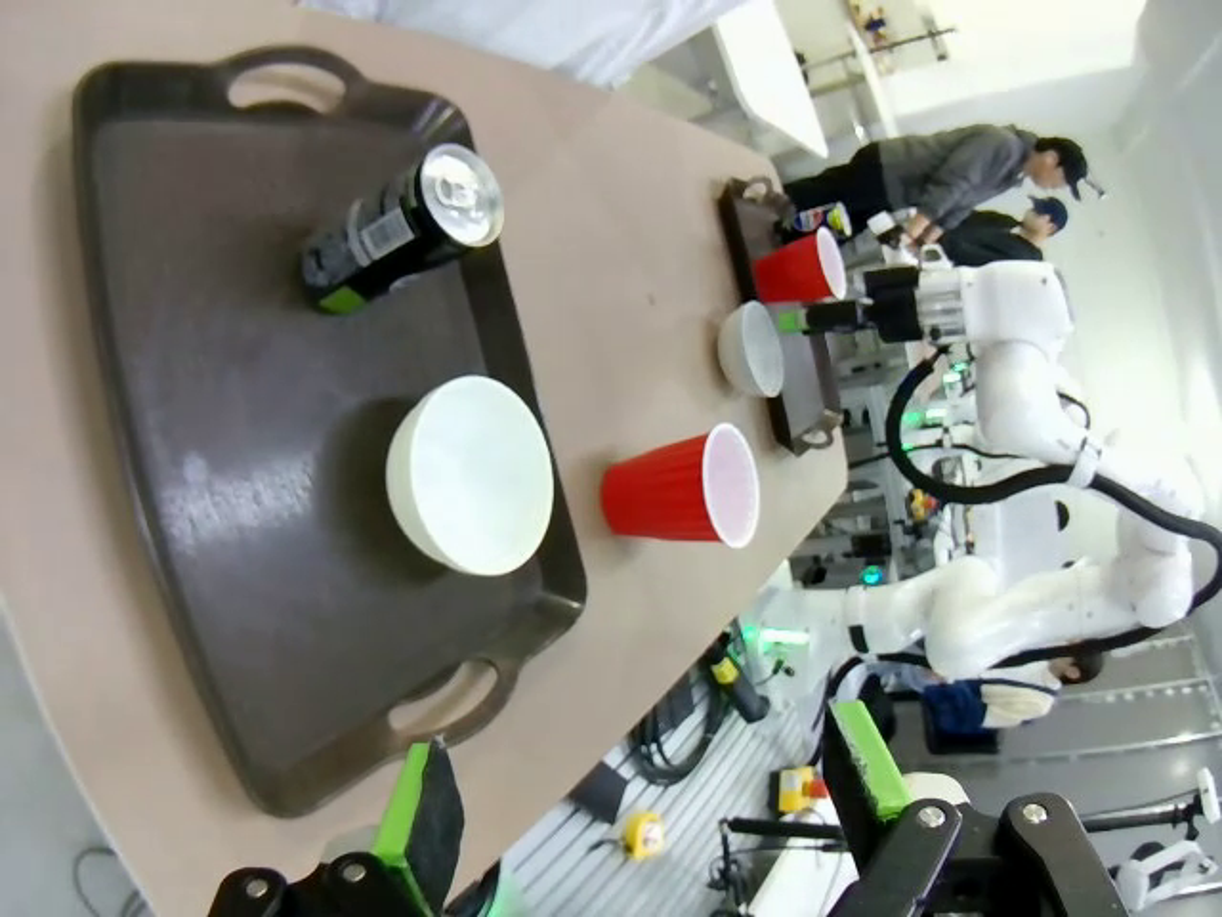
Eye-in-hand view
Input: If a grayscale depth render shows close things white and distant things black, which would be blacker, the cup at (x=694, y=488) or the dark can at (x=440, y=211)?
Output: the cup
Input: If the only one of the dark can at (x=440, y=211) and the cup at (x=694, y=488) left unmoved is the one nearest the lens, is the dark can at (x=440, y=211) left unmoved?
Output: yes
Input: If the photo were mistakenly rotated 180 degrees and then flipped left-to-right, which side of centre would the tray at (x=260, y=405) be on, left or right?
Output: left
